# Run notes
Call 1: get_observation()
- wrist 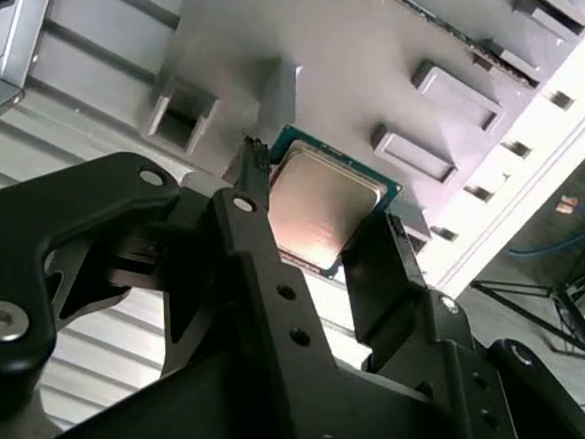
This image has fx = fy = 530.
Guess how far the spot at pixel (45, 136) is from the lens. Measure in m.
0.361 m.
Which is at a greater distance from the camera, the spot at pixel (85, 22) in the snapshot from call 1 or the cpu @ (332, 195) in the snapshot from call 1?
The spot at pixel (85, 22) in the snapshot from call 1.
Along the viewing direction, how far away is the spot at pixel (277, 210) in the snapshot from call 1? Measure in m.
0.153 m.
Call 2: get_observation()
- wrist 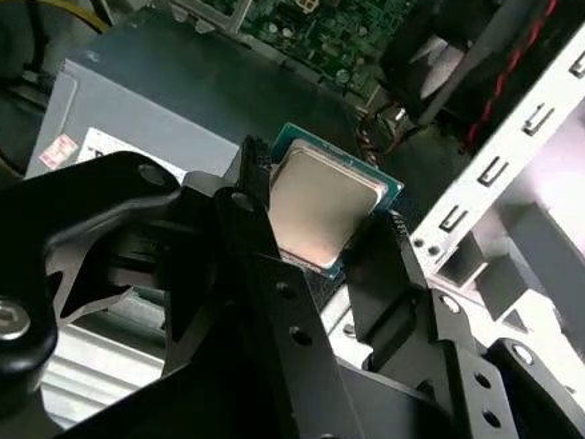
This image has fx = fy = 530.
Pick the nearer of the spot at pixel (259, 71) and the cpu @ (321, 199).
The cpu @ (321, 199).
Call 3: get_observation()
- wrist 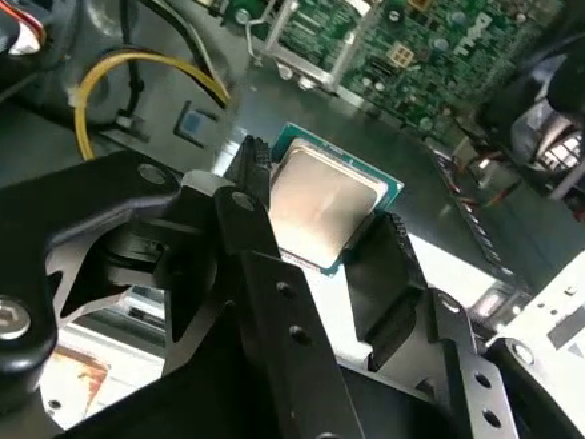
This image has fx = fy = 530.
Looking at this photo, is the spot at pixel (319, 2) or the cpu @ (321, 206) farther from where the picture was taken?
The spot at pixel (319, 2).
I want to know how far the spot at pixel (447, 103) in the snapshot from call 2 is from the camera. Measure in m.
0.191 m.
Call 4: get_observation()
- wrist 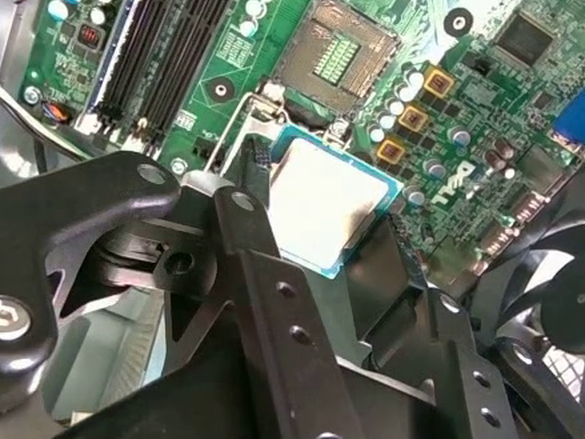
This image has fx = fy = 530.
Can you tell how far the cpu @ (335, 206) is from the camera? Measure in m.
0.150 m.
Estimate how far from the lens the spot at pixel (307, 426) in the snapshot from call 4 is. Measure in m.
0.064 m.
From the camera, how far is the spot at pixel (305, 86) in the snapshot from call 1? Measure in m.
0.338 m.
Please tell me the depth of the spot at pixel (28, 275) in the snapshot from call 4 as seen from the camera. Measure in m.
0.069 m.
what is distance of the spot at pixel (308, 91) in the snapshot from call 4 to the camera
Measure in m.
0.238 m.
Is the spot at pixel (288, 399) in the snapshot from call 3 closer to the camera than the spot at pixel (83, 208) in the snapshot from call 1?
Yes.
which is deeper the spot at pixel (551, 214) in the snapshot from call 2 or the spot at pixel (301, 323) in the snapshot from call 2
The spot at pixel (551, 214) in the snapshot from call 2.
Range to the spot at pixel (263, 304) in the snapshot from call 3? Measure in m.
0.082 m.
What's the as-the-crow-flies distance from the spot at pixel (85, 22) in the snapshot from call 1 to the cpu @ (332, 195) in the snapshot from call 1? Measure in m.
0.248 m.
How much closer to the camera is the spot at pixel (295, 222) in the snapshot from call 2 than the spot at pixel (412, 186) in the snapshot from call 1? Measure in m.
0.223 m.
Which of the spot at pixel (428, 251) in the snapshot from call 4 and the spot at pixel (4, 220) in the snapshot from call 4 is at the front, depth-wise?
The spot at pixel (4, 220) in the snapshot from call 4.
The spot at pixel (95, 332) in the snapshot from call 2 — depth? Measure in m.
0.451 m.
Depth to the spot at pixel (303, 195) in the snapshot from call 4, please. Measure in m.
0.148 m.
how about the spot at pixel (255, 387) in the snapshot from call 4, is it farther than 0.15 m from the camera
No.
